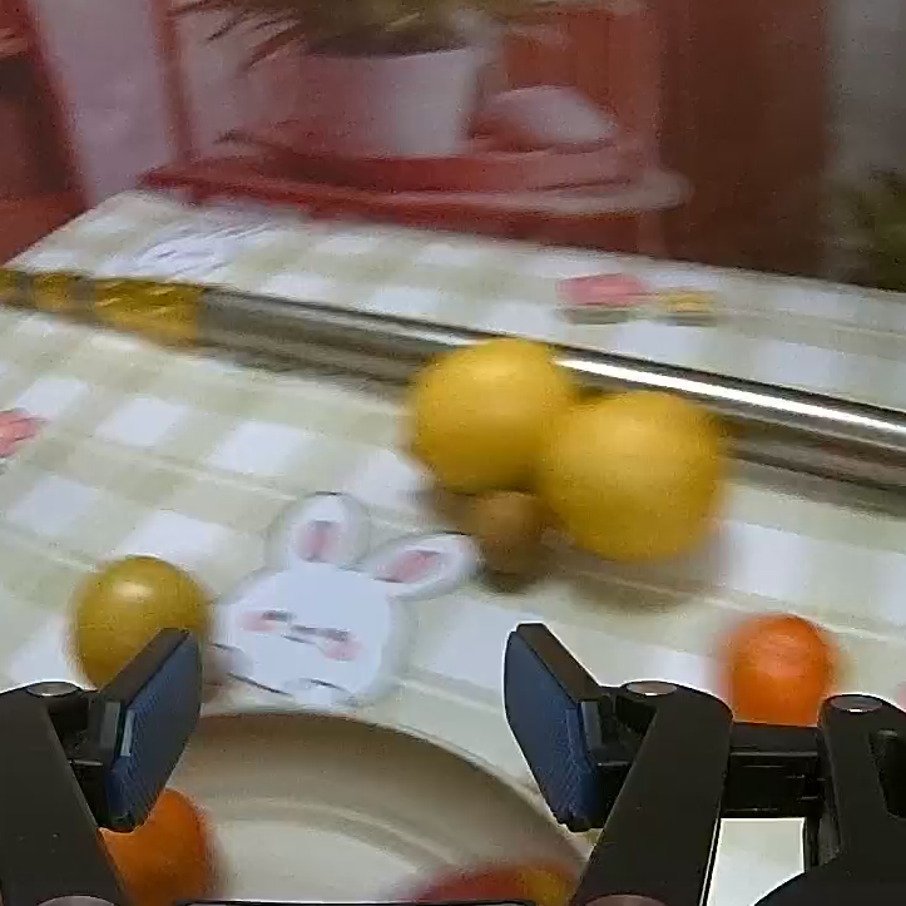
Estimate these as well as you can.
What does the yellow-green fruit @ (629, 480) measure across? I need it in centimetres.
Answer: 5.6 centimetres
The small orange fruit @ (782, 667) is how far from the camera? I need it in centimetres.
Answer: 22.3 centimetres
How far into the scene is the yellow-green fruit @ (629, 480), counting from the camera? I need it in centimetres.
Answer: 27.3 centimetres
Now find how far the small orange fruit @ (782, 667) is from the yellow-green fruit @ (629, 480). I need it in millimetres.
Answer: 75 millimetres
